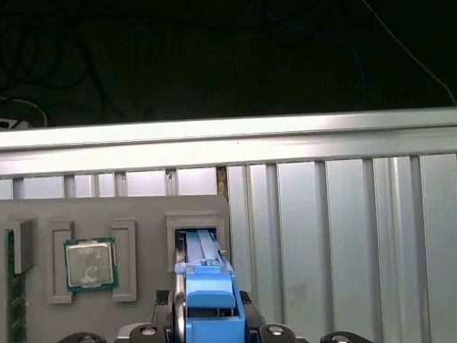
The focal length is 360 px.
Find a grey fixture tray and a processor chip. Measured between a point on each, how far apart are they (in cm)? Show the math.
Grey fixture tray: pixel (142, 210), depth ≈ 27.3 cm
Processor chip: pixel (88, 263), depth ≈ 25.9 cm
Difference across the image ≈ 5.2 cm
Depth difference = 27.3 - 25.9 = 1.4 cm
Straight-line distance = sqrt(difference across the image^2 + depth difference^2) = sqrt(5.2^2 + 1.4^2) = 5.4 cm
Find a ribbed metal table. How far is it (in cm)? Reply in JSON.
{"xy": [350, 216], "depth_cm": 28.9}
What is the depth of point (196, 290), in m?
0.13
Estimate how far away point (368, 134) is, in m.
0.29
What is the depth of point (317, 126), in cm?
28.7
